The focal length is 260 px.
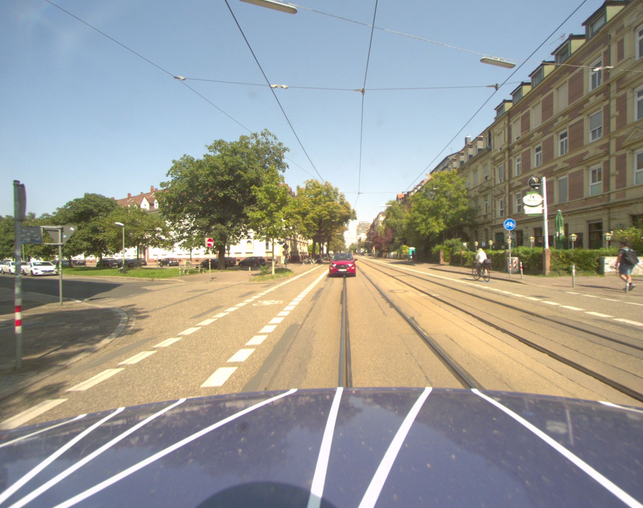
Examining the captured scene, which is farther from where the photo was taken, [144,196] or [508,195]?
[144,196]

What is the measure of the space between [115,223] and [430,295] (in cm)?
2871

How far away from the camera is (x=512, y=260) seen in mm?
15481

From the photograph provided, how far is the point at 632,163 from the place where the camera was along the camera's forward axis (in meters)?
14.0

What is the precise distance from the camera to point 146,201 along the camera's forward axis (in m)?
56.4

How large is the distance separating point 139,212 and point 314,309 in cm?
2905

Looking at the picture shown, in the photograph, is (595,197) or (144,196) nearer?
(595,197)

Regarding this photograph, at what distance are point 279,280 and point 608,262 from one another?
18.2m

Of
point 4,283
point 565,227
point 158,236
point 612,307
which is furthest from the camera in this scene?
point 158,236

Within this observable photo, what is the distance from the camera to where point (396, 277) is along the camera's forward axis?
16.8m

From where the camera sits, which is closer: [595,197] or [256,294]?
[256,294]

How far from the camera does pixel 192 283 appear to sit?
17.9 m

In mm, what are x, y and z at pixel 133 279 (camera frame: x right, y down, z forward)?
(-14336, 1938, 21392)

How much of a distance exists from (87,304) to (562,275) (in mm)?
22484

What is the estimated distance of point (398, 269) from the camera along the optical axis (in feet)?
82.4

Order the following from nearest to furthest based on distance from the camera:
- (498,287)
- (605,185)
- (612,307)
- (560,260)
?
(612,307)
(498,287)
(560,260)
(605,185)

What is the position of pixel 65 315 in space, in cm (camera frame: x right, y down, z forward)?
(-807, 196, 897)

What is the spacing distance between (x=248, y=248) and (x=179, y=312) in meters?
32.9

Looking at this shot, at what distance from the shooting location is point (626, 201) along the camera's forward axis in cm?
1410

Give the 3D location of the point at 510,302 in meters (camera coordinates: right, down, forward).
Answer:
(6.22, 1.57, 8.07)

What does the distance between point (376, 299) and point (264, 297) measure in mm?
4361

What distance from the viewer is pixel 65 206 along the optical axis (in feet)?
105

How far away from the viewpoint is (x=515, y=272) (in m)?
15.3
